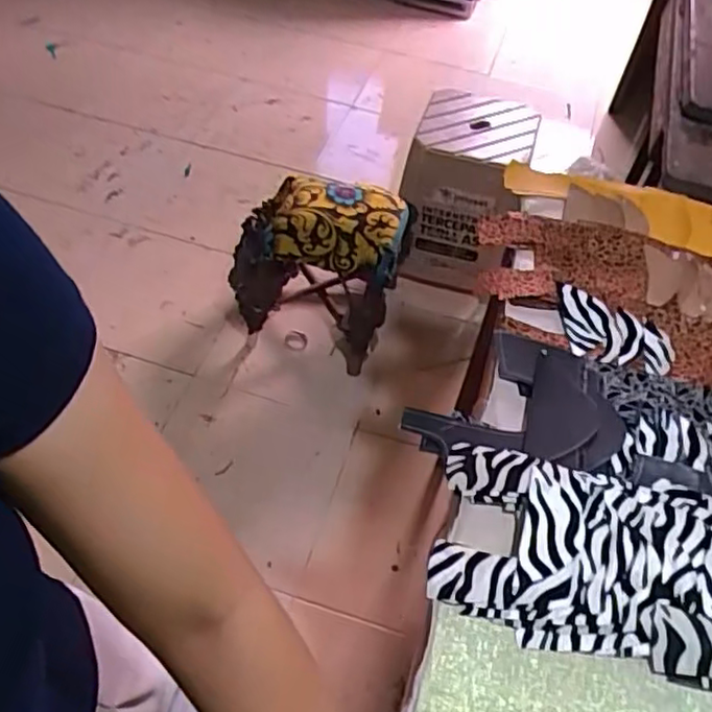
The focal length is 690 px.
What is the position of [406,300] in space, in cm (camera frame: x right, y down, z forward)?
(13.6, -15.0, 185.0)

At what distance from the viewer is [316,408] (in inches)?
65.53

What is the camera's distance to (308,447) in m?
1.59

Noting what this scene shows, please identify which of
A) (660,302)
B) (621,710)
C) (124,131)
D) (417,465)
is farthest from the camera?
(124,131)

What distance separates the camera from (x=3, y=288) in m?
0.26

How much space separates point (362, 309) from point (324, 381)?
0.801 ft

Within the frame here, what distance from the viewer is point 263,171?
2209 millimetres

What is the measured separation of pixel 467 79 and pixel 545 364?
2251mm

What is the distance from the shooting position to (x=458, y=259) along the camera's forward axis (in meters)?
1.79

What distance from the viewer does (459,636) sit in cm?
57.2

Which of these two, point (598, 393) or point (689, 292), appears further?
point (689, 292)

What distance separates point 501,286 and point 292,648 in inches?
22.24

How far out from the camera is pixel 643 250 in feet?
2.89

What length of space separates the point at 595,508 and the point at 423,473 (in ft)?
3.01

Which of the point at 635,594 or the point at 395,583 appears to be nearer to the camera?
the point at 635,594

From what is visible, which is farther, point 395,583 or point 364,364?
point 364,364

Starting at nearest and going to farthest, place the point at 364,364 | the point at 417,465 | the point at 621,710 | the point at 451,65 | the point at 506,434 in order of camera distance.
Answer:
the point at 621,710, the point at 506,434, the point at 417,465, the point at 364,364, the point at 451,65

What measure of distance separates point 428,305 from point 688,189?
2.914 feet

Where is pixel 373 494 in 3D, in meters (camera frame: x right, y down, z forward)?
(0.038, 0.307, 1.529)

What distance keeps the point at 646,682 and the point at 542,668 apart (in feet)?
0.28

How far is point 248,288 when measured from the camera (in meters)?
1.59

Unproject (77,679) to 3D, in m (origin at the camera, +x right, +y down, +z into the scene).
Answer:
(-0.189, 0.219, 0.467)

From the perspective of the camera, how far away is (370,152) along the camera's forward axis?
91.69 inches
